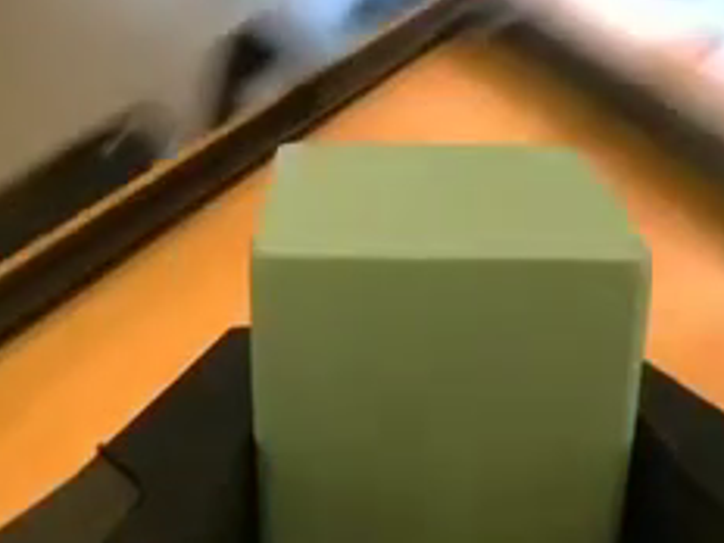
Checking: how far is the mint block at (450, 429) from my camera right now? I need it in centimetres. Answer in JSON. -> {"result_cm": 7.9}
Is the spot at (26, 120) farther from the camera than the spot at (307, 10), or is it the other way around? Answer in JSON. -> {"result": "spot at (307, 10)"}
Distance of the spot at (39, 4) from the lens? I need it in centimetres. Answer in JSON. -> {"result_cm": 202.8}
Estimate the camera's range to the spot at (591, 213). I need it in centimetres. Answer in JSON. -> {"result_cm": 8.4}
